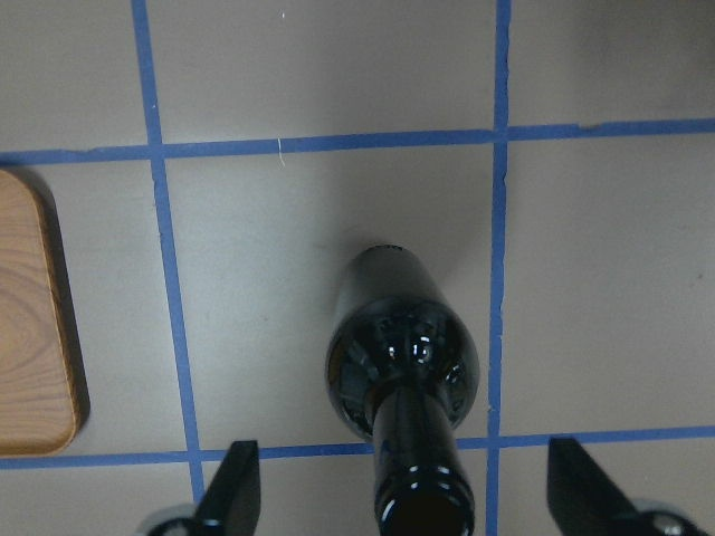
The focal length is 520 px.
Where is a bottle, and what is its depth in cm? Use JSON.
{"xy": [403, 369], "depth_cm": 21.0}
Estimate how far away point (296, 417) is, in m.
0.409
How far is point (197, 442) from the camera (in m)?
0.413
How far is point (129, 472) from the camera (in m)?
0.419
